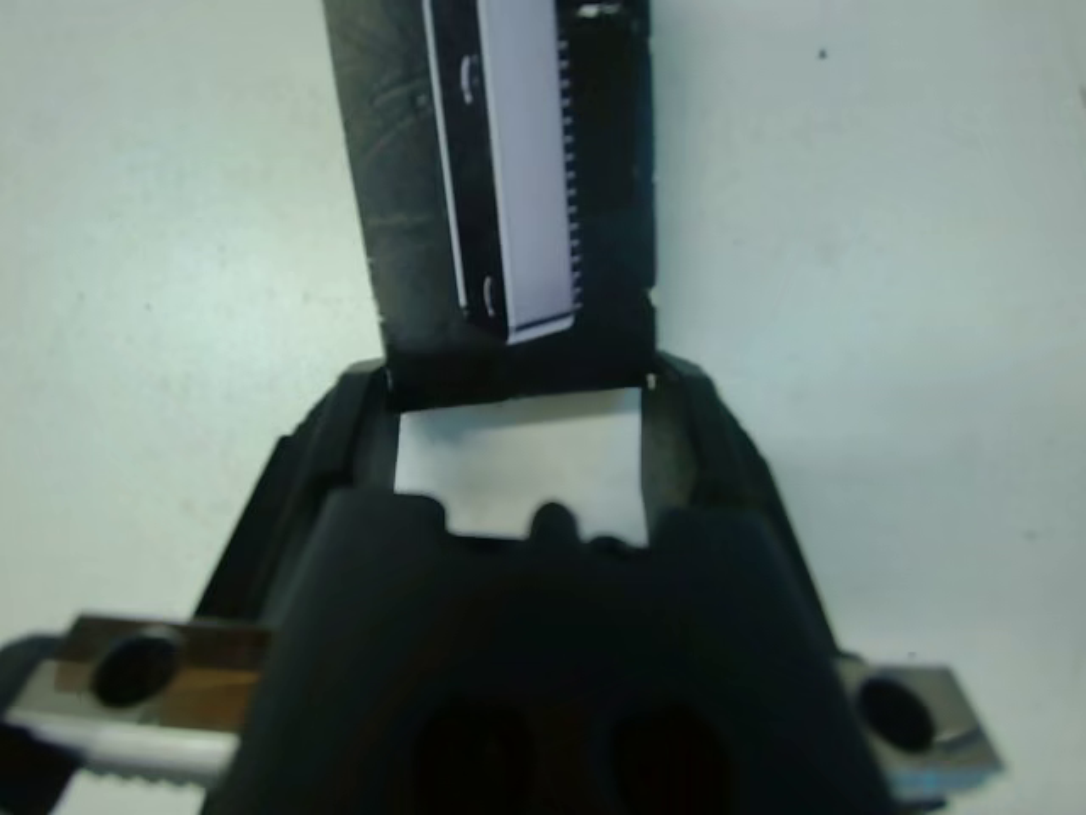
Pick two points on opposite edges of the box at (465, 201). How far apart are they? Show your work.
Real size ≈ 5.9 cm
Endpoints: (359, 205), (652, 196)
Size in pixels = √((652 - 359)² + (205 - 196)²) = 293 px
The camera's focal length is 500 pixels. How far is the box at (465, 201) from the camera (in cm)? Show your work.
Depth = focal length · real size / size in pixels = 500 · 5.9 / 293 = 10.1 cm
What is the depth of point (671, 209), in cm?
12.8
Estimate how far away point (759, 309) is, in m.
0.13
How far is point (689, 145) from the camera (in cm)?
12.8
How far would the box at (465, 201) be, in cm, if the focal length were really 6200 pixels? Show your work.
Depth = focal length · real size / size in pixels = 6200 · 5.9 / 293 = 124.8 cm
